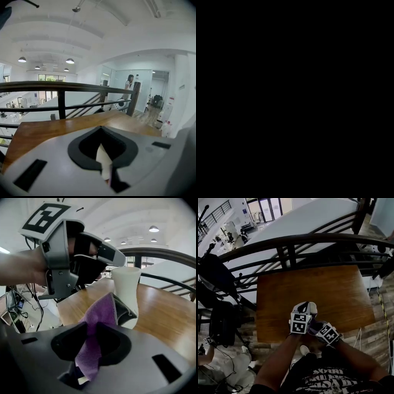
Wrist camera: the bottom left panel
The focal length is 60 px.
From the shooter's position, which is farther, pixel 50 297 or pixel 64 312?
pixel 64 312

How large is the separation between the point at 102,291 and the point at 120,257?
356mm

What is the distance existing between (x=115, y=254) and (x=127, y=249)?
1.774ft

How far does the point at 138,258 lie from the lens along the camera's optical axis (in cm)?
40.5

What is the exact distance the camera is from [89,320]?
0.101 metres

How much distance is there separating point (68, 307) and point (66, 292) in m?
0.310

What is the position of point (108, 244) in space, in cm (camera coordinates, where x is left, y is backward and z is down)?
(-1.9, -7.1, -7.8)

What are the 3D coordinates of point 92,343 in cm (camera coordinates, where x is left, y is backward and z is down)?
(0.9, -9.5, 9.4)

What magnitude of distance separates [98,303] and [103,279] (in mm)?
577

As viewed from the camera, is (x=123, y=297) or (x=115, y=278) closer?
(x=115, y=278)

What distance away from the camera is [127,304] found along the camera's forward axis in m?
0.134

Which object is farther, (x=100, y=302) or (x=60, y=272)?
(x=100, y=302)

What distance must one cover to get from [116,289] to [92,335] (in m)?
0.110

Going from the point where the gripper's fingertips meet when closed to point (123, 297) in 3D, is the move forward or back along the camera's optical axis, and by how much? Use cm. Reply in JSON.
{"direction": "forward", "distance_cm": 2.3}

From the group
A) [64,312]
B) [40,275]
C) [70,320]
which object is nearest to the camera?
[40,275]

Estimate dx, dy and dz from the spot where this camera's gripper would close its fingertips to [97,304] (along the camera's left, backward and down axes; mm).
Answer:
(-18, -4, -36)

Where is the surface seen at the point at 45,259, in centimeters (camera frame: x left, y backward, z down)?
(7.3, -5.3, -5.2)

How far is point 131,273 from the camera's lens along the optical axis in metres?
0.088

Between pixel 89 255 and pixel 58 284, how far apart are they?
0.067 meters

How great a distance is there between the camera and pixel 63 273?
0.073m

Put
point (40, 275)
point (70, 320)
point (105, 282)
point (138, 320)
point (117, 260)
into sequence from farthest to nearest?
point (105, 282)
point (70, 320)
point (138, 320)
point (117, 260)
point (40, 275)

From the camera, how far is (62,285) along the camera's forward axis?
0.266 feet

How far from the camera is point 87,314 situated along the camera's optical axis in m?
0.103

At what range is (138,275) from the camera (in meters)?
0.091

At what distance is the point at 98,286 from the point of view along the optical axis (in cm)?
52.7

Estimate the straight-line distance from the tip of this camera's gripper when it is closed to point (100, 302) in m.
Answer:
0.046

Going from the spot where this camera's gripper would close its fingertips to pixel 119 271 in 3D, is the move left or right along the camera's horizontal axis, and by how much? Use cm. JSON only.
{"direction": "right", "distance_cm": 6.1}
